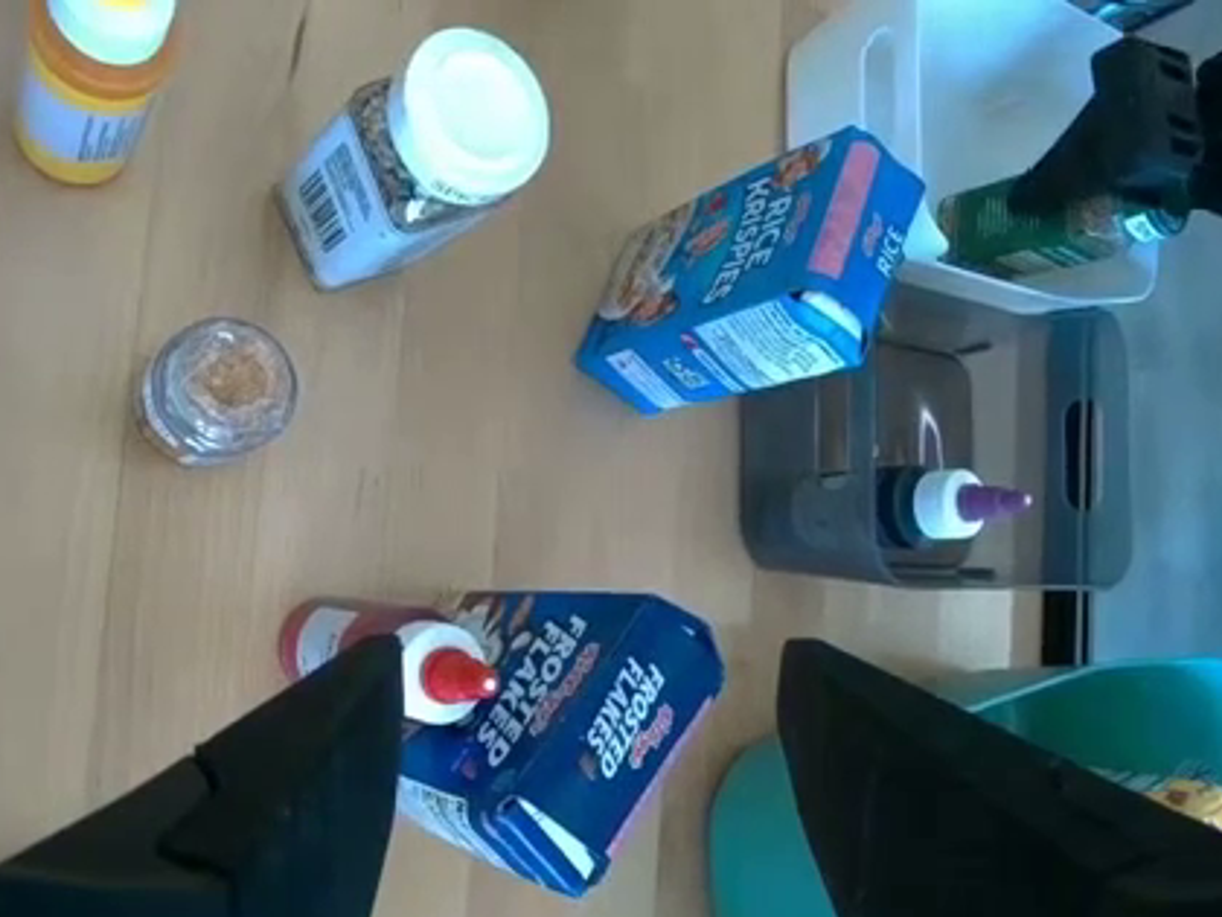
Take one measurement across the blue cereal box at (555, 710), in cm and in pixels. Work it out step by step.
Actual span ≈ 8.2 cm
Endpoints: (483, 856), (616, 591)
Apparent span = √((616 − 483)² + (856 − 591)²) = 297 px
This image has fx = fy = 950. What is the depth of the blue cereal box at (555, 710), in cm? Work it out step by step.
Depth = focal length × actual span / apparent span = 950 × 8.2 / 297 = 26.2 cm
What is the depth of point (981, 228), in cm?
47.1
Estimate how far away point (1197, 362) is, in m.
2.47
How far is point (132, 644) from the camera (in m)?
0.31
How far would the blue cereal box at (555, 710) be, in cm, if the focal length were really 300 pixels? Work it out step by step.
Depth = focal length × actual span / apparent span = 300 × 8.2 / 297 = 8.3 cm
